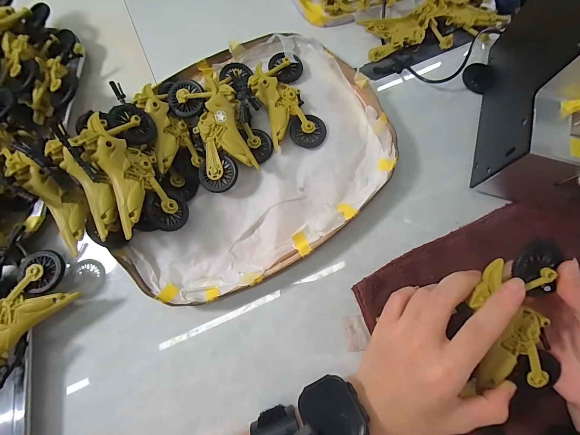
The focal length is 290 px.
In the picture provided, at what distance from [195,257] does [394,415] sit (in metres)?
0.207

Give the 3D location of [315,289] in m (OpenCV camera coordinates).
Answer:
(0.024, 0.069, 0.276)

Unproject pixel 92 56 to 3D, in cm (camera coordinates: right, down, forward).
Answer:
(-23.6, -19.2, 34.6)

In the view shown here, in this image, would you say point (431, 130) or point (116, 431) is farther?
point (431, 130)

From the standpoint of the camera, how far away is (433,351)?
0.641 ft

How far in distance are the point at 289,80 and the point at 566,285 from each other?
1.008 feet

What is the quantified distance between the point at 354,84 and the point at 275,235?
187 millimetres

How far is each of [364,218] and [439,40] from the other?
237mm

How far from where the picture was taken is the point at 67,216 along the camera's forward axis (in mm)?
240

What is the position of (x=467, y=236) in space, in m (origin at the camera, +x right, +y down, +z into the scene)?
(0.169, 0.018, 0.275)

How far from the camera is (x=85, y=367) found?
258 mm

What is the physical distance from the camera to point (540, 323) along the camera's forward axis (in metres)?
0.205

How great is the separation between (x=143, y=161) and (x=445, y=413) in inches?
11.98

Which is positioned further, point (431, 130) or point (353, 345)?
point (431, 130)

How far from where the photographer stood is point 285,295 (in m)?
0.276

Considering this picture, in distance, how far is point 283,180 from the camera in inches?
11.65

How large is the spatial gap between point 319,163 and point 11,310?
0.300m

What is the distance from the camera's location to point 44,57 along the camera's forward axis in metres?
0.308

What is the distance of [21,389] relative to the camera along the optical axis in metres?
0.236

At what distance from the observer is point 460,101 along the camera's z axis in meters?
0.323
